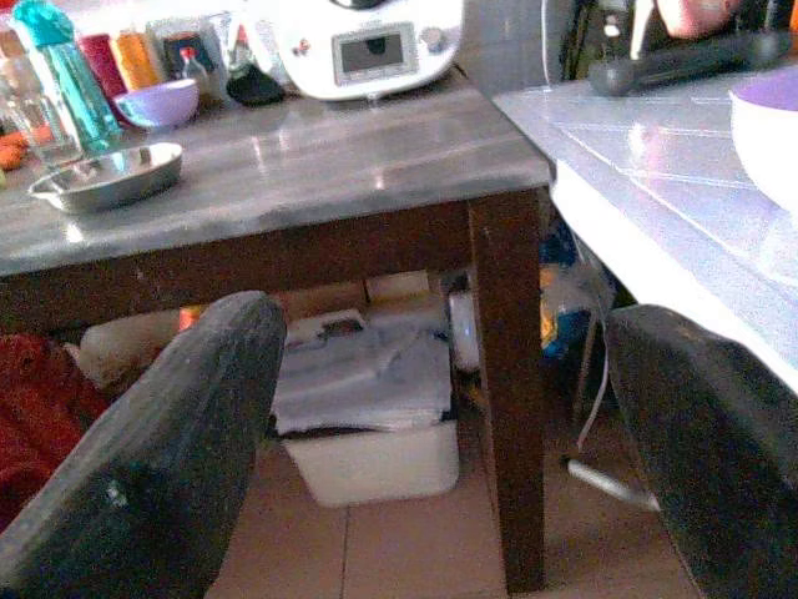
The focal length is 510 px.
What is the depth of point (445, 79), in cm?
84.0
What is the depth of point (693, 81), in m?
0.59
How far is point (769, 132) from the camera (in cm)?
24.5
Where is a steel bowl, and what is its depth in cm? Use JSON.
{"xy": [156, 167], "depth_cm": 51.2}
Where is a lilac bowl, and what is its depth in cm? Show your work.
Location: (165, 105)
Opposite edges: (125, 115), (199, 97)
Span in pixels = sqrt((199 - 125)^2 + (115 - 97)^2) = 76 px
Actual span: about 12.7 cm
Depth = focal length * actual span / span in pixels = 510 * 12.7 / 76 = 85.2 cm
